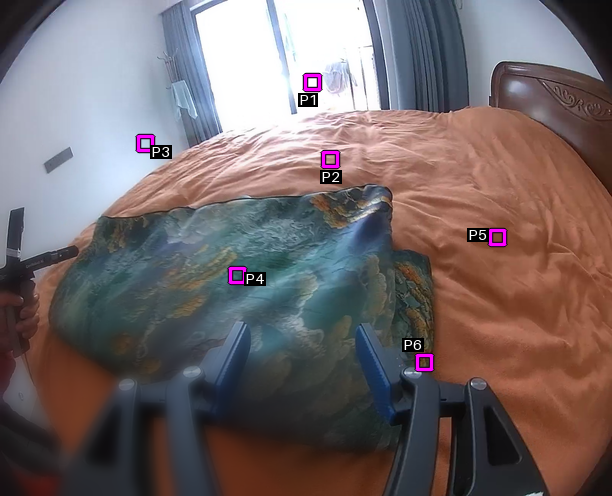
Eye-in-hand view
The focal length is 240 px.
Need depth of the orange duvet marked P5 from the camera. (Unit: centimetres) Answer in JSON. {"value_cm": 24.2}
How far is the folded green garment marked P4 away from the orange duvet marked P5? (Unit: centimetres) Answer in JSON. {"value_cm": 33.3}
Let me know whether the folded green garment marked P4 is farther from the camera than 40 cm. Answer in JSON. {"value": false}
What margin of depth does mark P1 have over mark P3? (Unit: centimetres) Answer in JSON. {"value_cm": 48.8}
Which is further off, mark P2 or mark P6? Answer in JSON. {"value": "mark P2"}
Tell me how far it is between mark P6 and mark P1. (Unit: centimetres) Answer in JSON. {"value_cm": 285.2}
